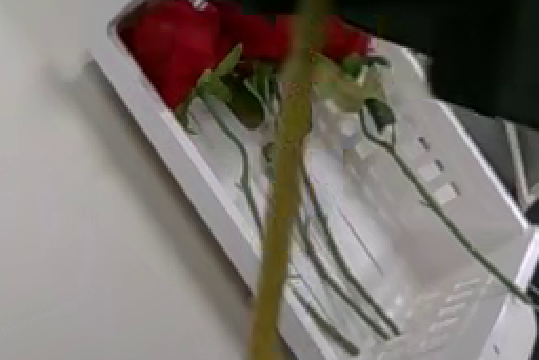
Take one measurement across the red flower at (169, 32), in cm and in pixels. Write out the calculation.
Actual span: about 6.6 cm
Edge pixels: (144, 7), (208, 71)
Span in pixels = sqrt((208 - 144)^2 + (71 - 7)^2) = 91 px
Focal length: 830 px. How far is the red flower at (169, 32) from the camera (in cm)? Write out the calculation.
Distance = focal length * actual span / span in pixels = 830 * 6.6 / 91 = 60.2 cm
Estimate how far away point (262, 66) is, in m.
0.682
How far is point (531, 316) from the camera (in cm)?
92.6
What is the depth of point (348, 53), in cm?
71.0
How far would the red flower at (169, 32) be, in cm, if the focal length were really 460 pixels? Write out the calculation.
Distance = focal length * actual span / span in pixels = 460 * 6.6 / 91 = 33.4 cm
